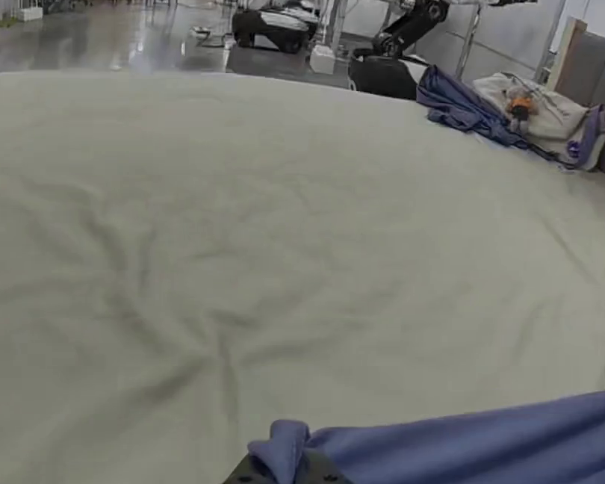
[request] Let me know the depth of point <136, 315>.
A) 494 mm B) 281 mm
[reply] B
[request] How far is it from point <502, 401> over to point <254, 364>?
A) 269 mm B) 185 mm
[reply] B
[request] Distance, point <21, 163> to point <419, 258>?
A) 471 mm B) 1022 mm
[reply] A
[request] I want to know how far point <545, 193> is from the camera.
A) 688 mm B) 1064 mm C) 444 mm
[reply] A
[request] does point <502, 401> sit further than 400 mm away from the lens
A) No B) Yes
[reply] A
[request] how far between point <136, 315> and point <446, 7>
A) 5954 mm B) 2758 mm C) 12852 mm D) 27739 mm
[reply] B
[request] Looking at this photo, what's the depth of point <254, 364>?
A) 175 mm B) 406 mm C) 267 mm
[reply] C
